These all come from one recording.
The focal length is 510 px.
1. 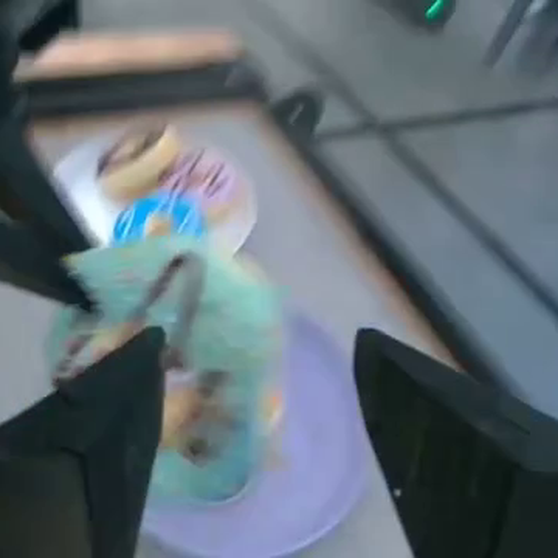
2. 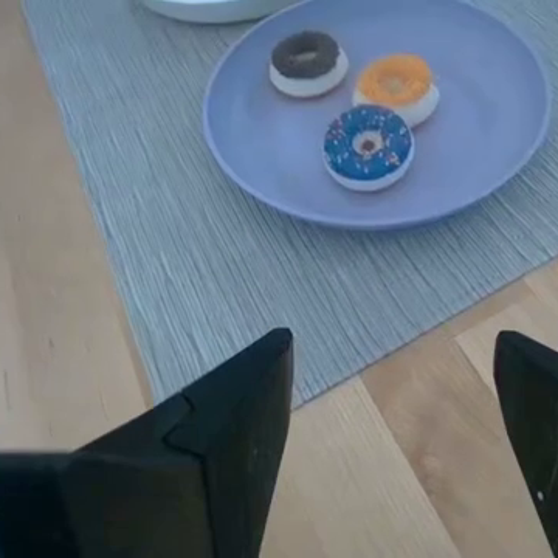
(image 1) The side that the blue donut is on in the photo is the left.
